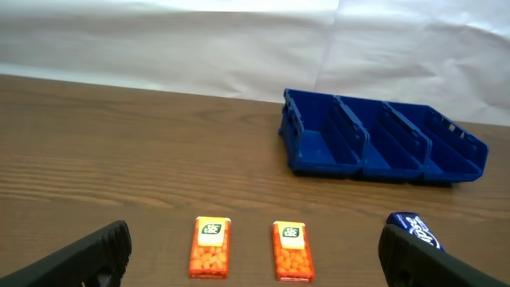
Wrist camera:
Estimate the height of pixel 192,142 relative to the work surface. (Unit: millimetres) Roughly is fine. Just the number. 0
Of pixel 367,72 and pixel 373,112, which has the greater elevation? pixel 367,72
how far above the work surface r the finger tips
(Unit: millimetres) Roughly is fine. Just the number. 163
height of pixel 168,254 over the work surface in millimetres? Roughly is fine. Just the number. 0
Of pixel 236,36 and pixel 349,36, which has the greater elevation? pixel 349,36
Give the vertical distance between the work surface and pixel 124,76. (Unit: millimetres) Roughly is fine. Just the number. 26
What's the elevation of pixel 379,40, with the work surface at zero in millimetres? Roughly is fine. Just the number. 169
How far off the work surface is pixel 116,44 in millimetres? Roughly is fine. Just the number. 94
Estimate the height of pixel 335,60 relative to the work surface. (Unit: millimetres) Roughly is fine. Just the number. 116
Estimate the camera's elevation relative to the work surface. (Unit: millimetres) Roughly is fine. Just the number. 245
